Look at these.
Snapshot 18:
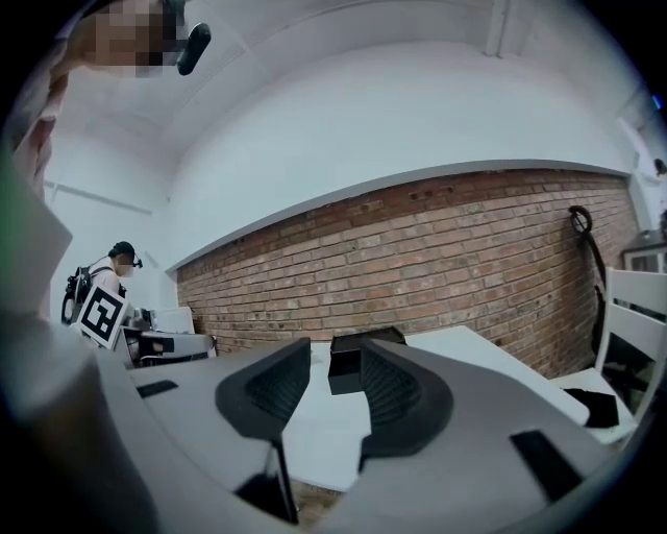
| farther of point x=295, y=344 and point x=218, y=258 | point x=218, y=258 |
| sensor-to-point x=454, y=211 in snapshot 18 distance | 60.8 centimetres |
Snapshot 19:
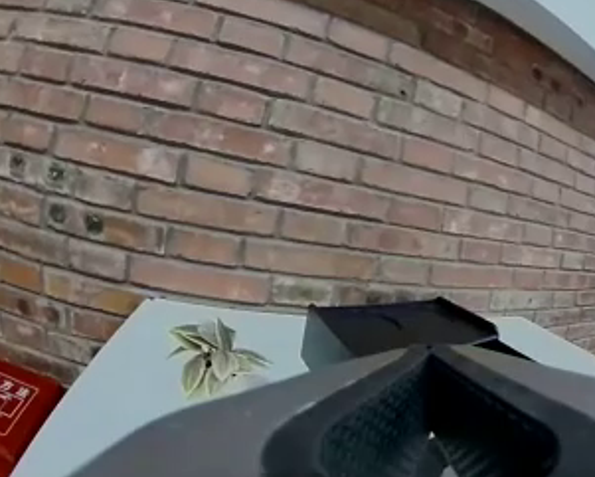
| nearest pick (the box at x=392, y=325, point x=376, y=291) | the box at x=392, y=325 |
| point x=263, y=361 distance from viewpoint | 31.8 centimetres |
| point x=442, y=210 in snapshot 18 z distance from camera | 62.8 centimetres |
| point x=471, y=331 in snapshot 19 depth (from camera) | 37.8 centimetres |
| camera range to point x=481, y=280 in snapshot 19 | 57.8 centimetres |
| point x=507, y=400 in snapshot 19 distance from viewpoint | 5.9 centimetres |
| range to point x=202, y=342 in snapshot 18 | 89.6 centimetres |
